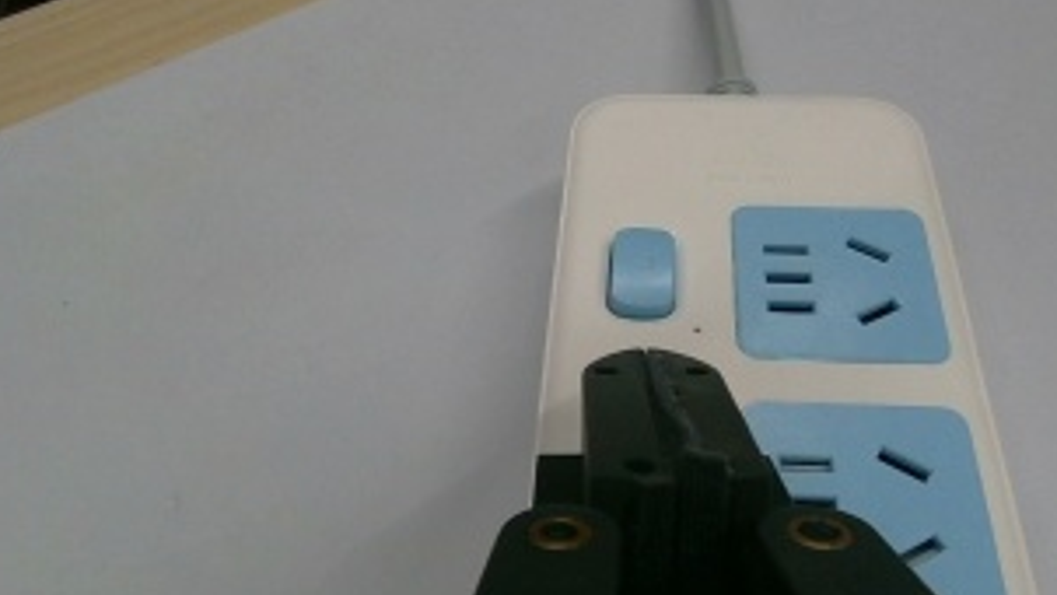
(1) How broad is the blue switch, in cm? Roughly is fine. Return JSON.
Solution: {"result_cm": 1}
(2) Where along the depth axis is the power strip, counting from the camera, in cm? Roughly is fine. Return JSON.
Solution: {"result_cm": 14}
